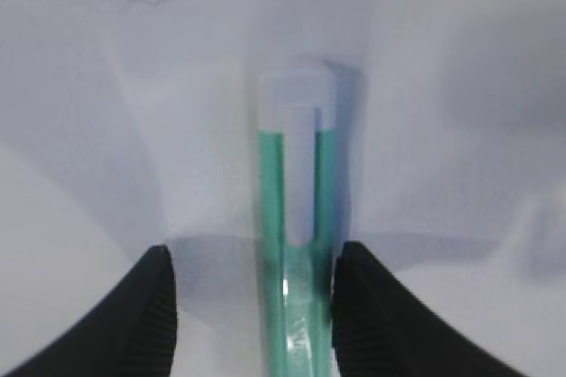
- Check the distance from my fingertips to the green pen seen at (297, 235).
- 1.7 cm
